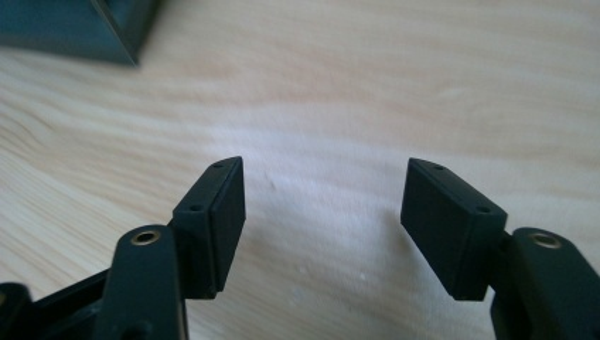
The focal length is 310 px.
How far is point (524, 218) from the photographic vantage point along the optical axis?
0.112 metres

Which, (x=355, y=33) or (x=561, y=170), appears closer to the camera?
(x=561, y=170)

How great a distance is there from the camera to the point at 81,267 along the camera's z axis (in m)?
0.112

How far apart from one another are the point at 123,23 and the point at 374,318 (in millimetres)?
171

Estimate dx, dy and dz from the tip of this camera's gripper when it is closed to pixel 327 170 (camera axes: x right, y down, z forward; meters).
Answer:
(0.003, -0.006, 0.013)

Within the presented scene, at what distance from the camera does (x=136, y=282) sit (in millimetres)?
53

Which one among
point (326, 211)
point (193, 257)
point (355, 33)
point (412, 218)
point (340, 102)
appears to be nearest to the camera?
point (193, 257)

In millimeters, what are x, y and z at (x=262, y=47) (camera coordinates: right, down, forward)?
(-19, -64, 161)

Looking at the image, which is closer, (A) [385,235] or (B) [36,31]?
(A) [385,235]

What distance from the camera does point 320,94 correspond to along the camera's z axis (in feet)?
0.472

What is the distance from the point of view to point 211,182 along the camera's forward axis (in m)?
0.082

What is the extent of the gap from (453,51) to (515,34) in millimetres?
35

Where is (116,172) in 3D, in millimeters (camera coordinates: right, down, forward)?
(-78, 1, 130)

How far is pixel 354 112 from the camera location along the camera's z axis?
13.8cm

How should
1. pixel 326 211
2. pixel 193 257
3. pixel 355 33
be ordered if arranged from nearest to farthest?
pixel 193 257, pixel 326 211, pixel 355 33

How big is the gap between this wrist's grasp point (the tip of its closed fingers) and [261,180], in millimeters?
27

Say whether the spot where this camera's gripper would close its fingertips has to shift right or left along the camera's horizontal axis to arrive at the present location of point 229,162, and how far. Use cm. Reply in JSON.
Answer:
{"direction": "left", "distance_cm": 3.0}

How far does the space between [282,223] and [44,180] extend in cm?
10.4

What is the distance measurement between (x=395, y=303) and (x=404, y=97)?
0.088 meters

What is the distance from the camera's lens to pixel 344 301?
102mm

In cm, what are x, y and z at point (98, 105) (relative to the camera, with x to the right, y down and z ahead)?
(-9.7, -3.1, 14.8)

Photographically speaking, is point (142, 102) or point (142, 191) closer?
point (142, 191)

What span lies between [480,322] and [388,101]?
0.092 metres

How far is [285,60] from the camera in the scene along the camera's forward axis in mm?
155

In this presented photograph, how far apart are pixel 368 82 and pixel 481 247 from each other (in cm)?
9.7

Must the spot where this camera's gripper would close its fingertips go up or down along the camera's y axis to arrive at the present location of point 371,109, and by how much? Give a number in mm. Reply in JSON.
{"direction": "up", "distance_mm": 33}

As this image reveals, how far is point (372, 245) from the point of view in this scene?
11.0 cm
